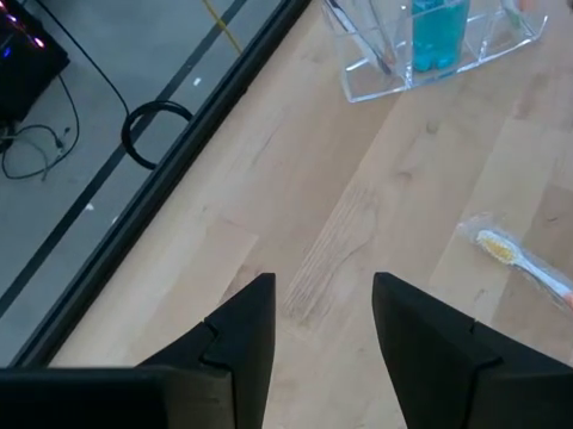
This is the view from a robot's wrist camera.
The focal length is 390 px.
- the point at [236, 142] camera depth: 394 mm
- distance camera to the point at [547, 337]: 248 mm
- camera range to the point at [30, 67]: 2014 mm
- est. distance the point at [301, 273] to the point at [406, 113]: 175 mm
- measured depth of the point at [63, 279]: 1476 mm
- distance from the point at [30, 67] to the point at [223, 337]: 2489 mm
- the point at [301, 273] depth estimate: 315 mm
